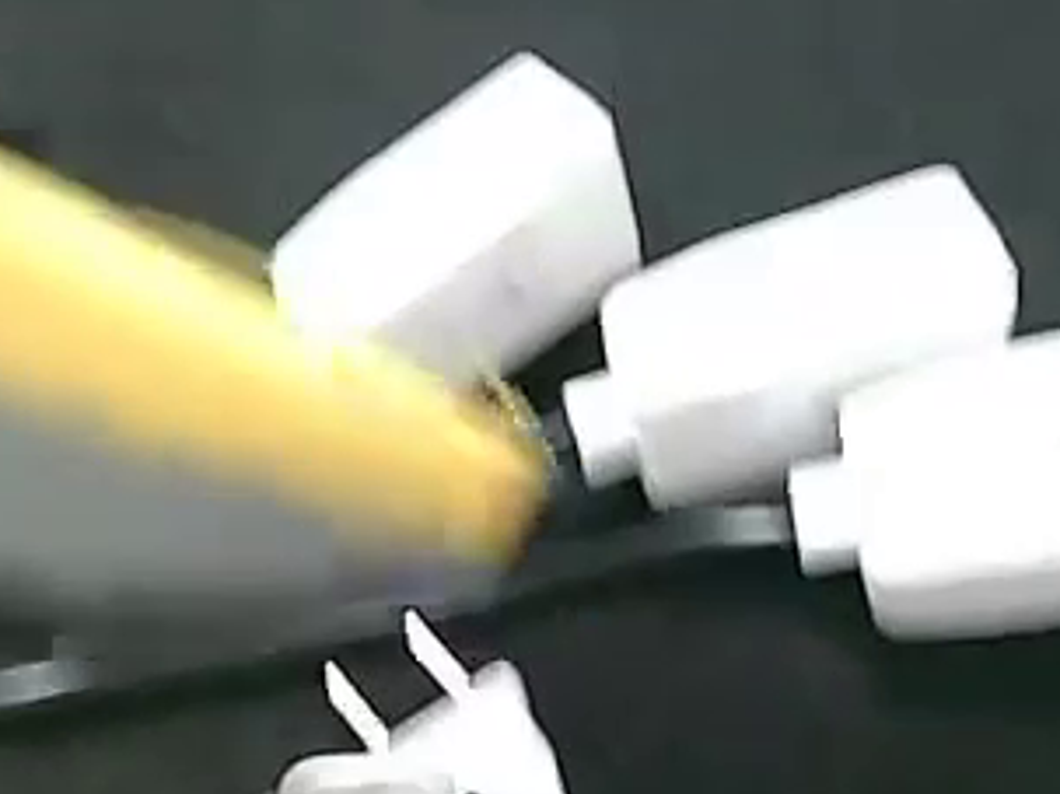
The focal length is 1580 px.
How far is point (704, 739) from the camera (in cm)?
20.1
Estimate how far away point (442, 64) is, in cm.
26.1
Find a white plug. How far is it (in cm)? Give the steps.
Pixel: (736, 344)
Edge pixels: (580, 442), (999, 233)
Span in pixels = √((999 - 580)² + (442 - 233)²) = 468 px
True span ≈ 5.7 cm
Distance = focal length × true span / span in pixels = 1580 × 5.7 / 468 = 19.2 cm
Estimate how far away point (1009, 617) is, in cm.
19.8
